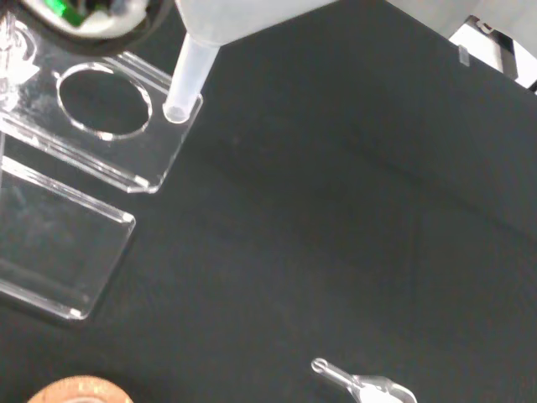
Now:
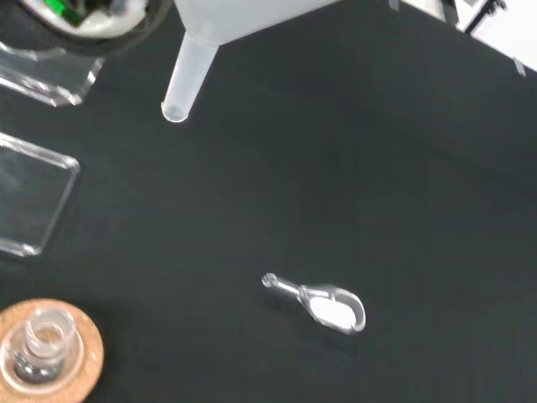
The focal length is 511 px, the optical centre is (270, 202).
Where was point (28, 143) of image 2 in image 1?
[87, 196]
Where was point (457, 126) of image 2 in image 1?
[524, 199]
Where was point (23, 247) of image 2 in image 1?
[69, 310]
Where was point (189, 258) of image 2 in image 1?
[237, 332]
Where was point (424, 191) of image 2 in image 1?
[486, 270]
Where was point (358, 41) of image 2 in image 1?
[426, 100]
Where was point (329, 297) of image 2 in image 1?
[382, 390]
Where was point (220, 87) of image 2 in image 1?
[283, 143]
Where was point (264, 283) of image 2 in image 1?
[314, 368]
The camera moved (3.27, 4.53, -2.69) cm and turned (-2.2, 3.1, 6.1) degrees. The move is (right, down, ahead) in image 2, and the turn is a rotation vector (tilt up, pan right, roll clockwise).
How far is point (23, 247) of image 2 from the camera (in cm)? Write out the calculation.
Match in image 1: (69, 310)
Lens distortion: small
Without the rotation = (69, 310) rotated by (2.2, -3.1, -6.1) degrees = (50, 314)
Shift in y = 314 − 247 = 67 px
Pixels from centre = 314 − 202 = 112 px
Depth = (focal length × move down − pixels from centre × move ahead) / shift = (511 × 4.53 − 112 × (-2.69)) / 67 = (2314.83 − (-301.28)) / 67 = 2616.11 / 67 = 39.0 cm
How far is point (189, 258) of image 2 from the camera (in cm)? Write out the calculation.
Match in image 1: (237, 332)
Lens distortion: small
Without the rotation = (237, 332) rotated by (2.2, -3.1, -6.1) degrees = (223, 316)
Shift in y = 316 − 258 = 58 px
Pixels from centre = 316 − 202 = 114 px
Depth = (focal length × move down − pixels from centre × move ahead) / shift = (511 × 4.53 − 114 × (-2.69)) / 58 = (2314.83 − (-306.66)) / 58 = 2621.49 / 58 = 45.2 cm
